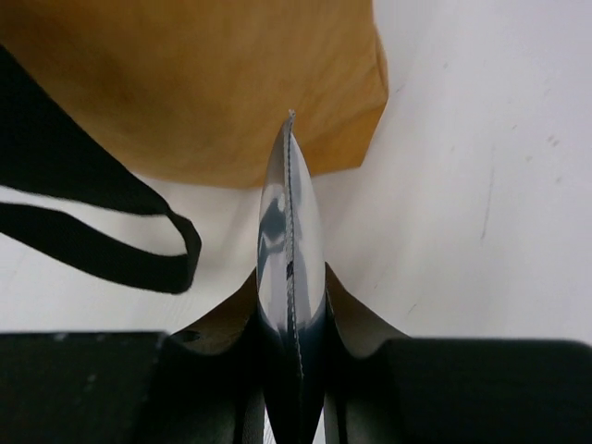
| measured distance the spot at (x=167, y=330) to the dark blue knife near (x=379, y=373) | Not in view. |
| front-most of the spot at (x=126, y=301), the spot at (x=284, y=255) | The spot at (x=284, y=255). |
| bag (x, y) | (x=213, y=83) |
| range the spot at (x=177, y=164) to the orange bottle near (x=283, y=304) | Not in the image. |
